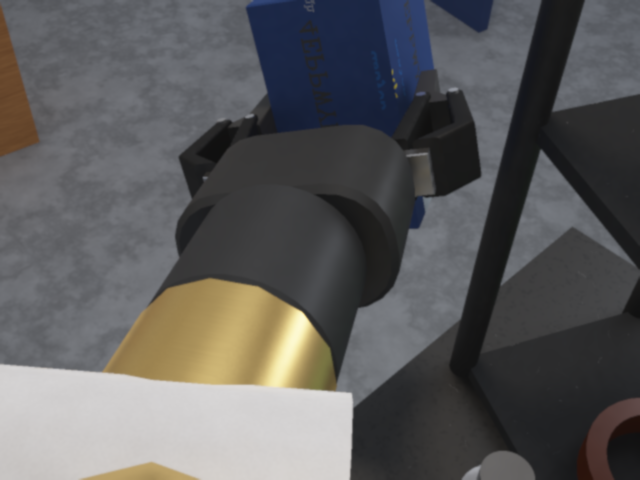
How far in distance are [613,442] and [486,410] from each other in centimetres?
8.7

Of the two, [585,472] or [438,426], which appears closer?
[585,472]

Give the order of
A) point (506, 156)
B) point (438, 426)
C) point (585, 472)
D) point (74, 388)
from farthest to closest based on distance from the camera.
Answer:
point (438, 426) → point (585, 472) → point (506, 156) → point (74, 388)

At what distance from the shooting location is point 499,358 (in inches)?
23.61

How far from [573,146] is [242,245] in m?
0.24

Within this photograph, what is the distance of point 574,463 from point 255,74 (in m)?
1.59

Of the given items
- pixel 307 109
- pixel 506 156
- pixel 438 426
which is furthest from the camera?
pixel 438 426

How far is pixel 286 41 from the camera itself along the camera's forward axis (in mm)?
395

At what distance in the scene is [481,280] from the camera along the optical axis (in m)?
0.52

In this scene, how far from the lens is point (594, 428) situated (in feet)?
1.75

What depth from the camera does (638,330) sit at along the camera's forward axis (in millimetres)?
622

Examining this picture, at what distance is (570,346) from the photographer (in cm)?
60.9

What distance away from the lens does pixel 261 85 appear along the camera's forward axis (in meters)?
1.97

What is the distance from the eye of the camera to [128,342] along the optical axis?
0.22 meters

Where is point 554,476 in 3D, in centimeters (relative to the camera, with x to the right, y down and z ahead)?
(15.5, 15.6, 53.6)

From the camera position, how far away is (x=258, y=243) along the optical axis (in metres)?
0.25

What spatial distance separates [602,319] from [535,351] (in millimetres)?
66

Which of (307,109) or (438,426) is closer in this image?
(307,109)

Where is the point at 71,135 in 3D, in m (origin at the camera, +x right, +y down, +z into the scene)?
(-0.556, -0.234, 1.816)

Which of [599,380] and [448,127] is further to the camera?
[599,380]

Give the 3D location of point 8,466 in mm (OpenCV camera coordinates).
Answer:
(-62, 45, 162)

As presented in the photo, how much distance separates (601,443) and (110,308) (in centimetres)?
111.1

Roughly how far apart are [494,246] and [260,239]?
0.28 meters
